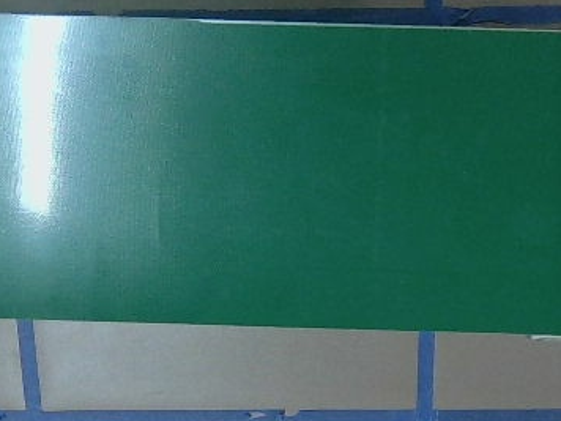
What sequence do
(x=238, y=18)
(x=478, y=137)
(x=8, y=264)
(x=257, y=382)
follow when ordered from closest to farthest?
(x=478, y=137)
(x=8, y=264)
(x=238, y=18)
(x=257, y=382)

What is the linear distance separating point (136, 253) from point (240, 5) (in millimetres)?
152

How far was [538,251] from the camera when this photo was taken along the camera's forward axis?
35.7cm

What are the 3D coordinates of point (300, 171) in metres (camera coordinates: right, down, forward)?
(0.010, -0.019, 0.366)

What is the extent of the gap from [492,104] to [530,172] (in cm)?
3.8

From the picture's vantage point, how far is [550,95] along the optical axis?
0.347 meters

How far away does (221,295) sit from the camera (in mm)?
375

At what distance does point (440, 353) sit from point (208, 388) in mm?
146

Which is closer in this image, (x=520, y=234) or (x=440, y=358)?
(x=520, y=234)

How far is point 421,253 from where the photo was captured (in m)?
0.363

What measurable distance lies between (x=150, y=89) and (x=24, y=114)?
0.209 ft

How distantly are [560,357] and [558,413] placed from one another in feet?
0.122

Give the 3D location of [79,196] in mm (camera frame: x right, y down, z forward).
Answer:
(-100, -6, 379)

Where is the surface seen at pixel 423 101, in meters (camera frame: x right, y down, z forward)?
(0.069, -0.053, 0.355)

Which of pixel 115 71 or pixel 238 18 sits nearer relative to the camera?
pixel 115 71

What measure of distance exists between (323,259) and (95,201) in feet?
0.386

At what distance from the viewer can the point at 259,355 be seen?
1.478 ft

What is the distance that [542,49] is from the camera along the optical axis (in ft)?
1.131

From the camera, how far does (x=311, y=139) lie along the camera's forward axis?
1.193 feet

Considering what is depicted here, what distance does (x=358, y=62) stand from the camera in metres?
0.356

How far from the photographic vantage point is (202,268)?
37.6 centimetres

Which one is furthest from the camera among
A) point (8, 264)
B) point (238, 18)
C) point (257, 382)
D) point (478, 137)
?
point (257, 382)

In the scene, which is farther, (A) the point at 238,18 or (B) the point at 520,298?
(A) the point at 238,18
